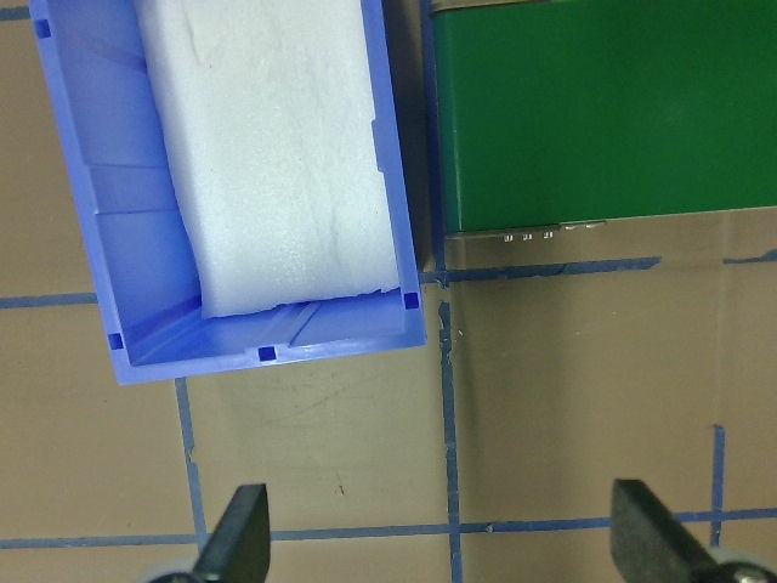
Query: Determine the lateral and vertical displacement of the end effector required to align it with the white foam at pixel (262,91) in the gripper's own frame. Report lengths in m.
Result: It's 0.113 meters left and 0.180 meters up.
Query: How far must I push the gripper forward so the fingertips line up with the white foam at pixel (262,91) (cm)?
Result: 29.1 centimeters along the approach axis.
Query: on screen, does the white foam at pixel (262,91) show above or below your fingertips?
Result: In the shot, the white foam at pixel (262,91) is above the fingertips.
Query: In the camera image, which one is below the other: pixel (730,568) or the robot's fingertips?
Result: In the camera image, pixel (730,568) is below the robot's fingertips.
